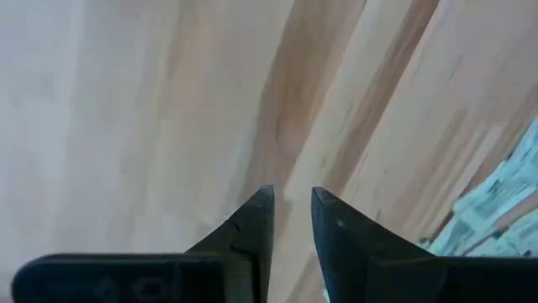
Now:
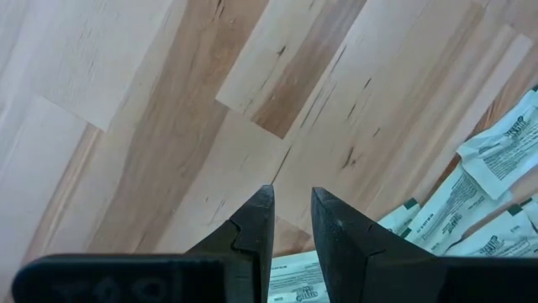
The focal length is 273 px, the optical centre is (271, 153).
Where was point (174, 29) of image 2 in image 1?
[249, 157]
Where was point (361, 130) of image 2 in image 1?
[384, 201]
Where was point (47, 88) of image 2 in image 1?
[172, 205]
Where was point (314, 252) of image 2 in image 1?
hidden
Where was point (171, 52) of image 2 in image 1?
[249, 172]
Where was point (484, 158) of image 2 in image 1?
[473, 207]
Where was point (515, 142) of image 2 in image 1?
[495, 195]
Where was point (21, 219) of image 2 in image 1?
hidden
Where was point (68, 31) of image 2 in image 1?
[179, 169]
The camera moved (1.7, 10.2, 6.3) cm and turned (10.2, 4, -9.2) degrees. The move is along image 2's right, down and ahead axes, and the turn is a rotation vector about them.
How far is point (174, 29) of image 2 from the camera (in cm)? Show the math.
In image 1: (249, 157)
Lens distortion: small
Without the rotation = (249, 157) rotated by (-10.2, -4, 9.2) degrees = (225, 201)
Disparity in y = 201 - 29 = 172 px
Pixels from centre = 201 - 153 = 48 px
Depth = (focal length * move down - pixels from centre * move ahead) / disparity = (273 * 10.2 - 48 * 6.3) / 172 = (2784.6 - 302.4) / 172 = 2482.2 / 172 = 14.4 cm
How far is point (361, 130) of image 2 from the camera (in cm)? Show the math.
In image 1: (384, 201)
Lens distortion: small
Without the rotation = (384, 201) rotated by (-10.2, -4, 9.2) degrees = (354, 268)
Disparity in y = 268 - 130 = 138 px
Pixels from centre = 268 - 153 = 115 px
Depth = (focal length * move down - pixels from centre * move ahead) / disparity = (273 * 10.2 - 115 * 6.3) / 138 = (2784.6 - 724.5) / 138 = 2060.1 / 138 = 14.9 cm
